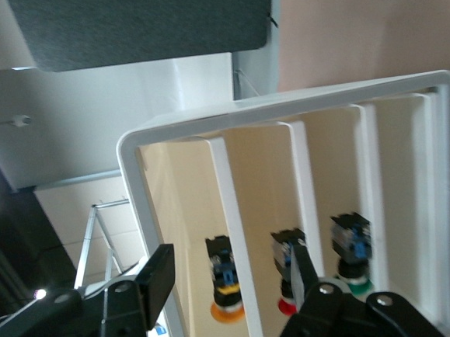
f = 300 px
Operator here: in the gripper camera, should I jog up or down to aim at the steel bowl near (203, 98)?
No steel bowl in view.
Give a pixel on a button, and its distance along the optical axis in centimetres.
(225, 308), 29 centimeters
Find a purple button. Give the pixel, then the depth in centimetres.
Not in the image.
